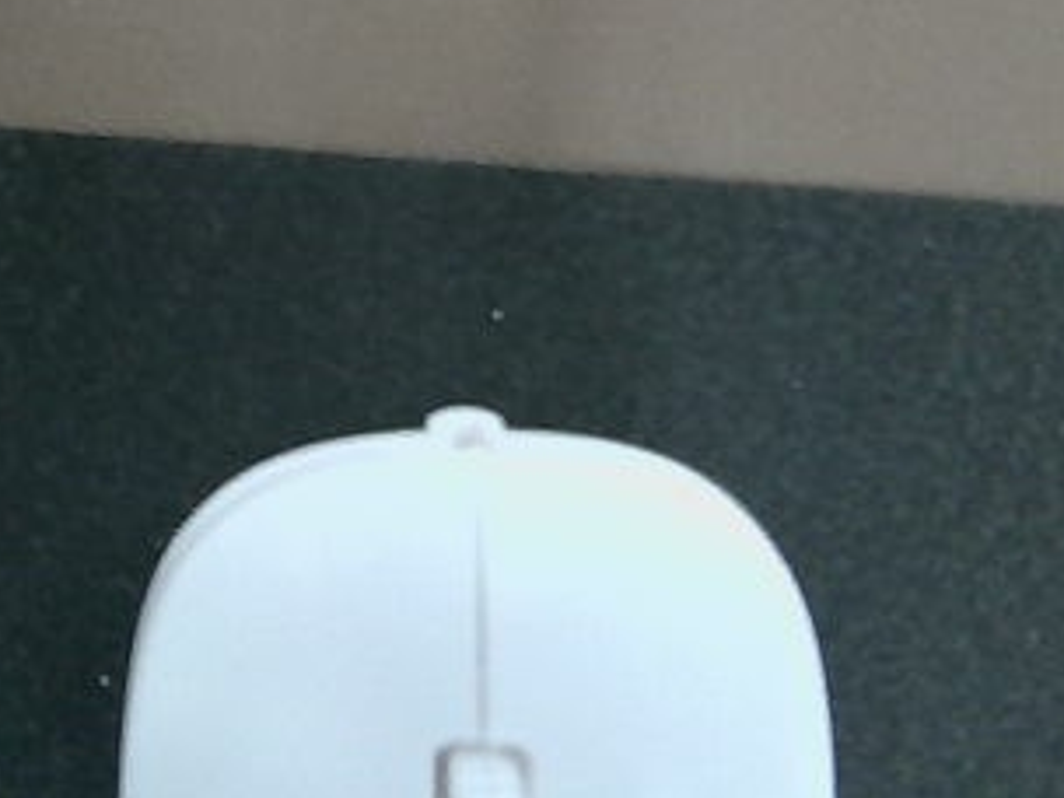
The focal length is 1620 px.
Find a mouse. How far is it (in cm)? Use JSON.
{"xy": [481, 729], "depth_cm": 12.1}
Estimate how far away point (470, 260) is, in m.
0.159
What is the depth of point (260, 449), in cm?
15.8
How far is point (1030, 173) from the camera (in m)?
0.169
